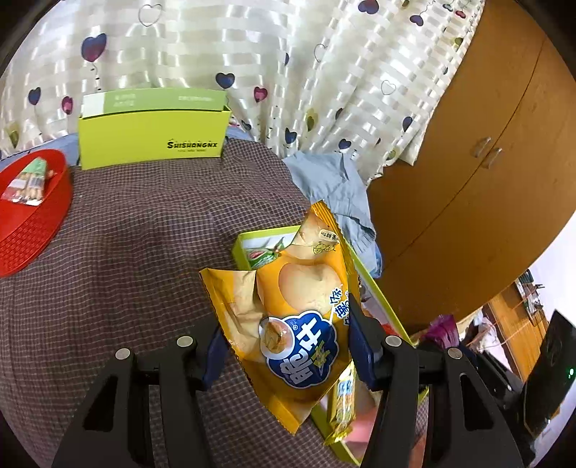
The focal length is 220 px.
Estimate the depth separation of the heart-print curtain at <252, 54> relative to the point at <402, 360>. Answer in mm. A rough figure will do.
Looks like 295 mm.

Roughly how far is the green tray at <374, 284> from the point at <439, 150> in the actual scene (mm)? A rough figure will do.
It's about 703 mm.

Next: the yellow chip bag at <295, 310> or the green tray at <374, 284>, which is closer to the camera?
The yellow chip bag is nearer.

